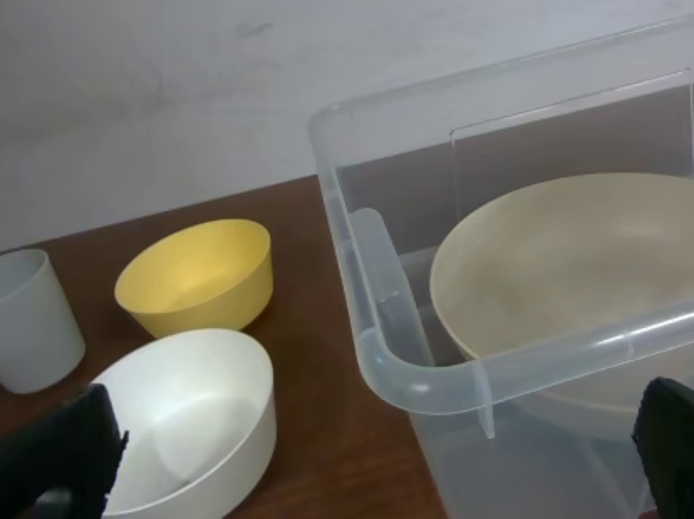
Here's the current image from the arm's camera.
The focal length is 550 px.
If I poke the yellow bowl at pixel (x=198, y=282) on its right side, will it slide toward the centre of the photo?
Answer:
No
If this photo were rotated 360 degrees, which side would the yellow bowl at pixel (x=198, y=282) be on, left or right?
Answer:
Left
